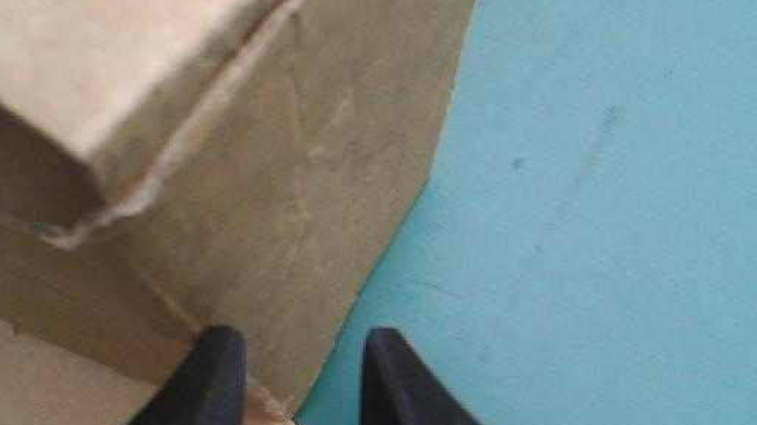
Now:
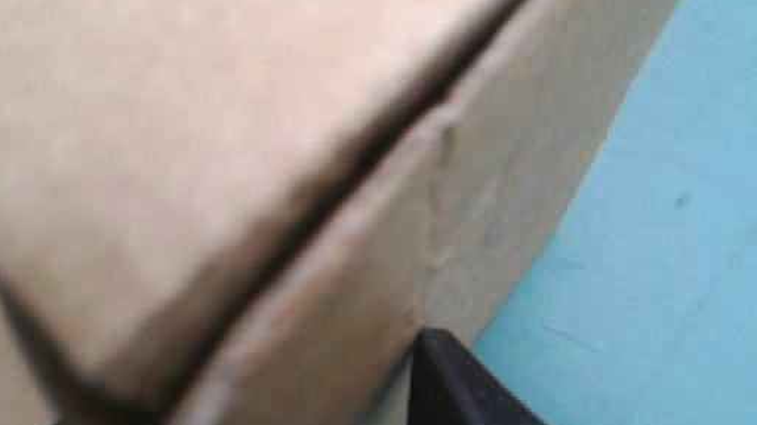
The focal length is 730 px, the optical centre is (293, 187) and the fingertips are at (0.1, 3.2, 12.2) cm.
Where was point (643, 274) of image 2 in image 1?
[492, 228]
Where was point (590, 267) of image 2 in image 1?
[448, 226]
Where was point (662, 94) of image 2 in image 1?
[494, 73]
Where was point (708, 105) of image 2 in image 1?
[534, 82]
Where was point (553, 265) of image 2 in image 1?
[417, 227]
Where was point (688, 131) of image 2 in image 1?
[518, 104]
